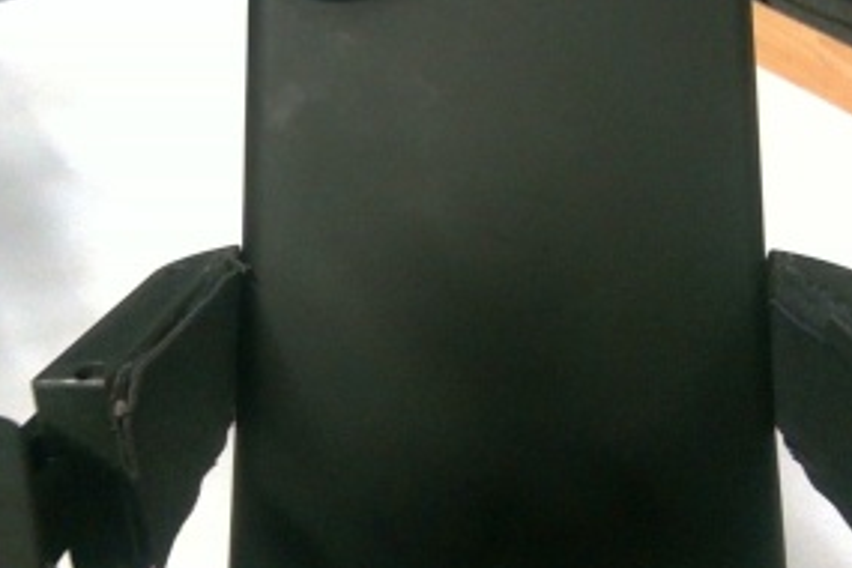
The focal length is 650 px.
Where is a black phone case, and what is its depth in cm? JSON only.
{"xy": [506, 455], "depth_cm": 8.9}
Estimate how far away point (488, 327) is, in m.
0.091
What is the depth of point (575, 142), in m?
0.092
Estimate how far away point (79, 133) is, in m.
0.307
